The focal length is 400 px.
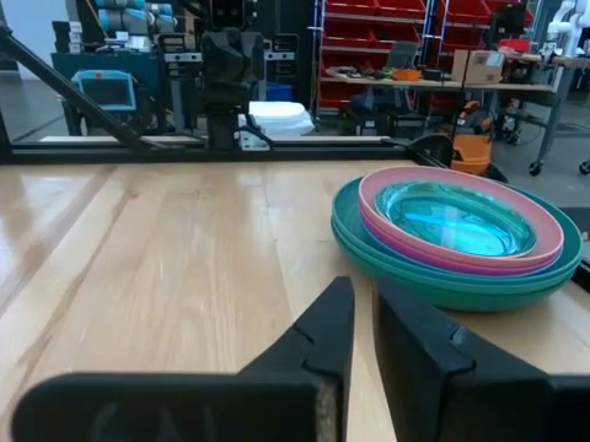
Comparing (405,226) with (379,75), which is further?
(379,75)

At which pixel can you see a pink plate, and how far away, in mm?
(481, 260), 306 mm

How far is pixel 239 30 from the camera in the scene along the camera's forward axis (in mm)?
544

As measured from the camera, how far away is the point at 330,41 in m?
3.598

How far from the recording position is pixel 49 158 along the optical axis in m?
0.690

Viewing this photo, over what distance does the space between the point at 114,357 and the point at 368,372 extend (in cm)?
18.7

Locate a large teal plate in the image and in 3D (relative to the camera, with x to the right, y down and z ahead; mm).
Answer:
(455, 289), at (129, 55, 312)

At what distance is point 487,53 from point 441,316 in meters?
3.498

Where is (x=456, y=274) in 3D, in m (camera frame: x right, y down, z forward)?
(0.131, 0.043, 0.315)

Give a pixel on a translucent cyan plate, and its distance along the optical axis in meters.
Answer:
(455, 221), 0.410 meters

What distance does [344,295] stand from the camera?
92 millimetres

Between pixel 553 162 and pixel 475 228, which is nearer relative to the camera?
pixel 475 228

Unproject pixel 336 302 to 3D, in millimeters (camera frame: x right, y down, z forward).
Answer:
(9, 18, 86)

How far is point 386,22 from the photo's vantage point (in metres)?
3.648

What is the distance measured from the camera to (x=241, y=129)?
0.746 metres

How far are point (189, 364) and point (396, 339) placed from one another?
25.0 centimetres

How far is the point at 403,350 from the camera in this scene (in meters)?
0.076

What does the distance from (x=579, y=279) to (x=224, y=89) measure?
0.571 meters

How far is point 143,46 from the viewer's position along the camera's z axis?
262.9 centimetres

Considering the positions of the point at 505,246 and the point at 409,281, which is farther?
the point at 505,246
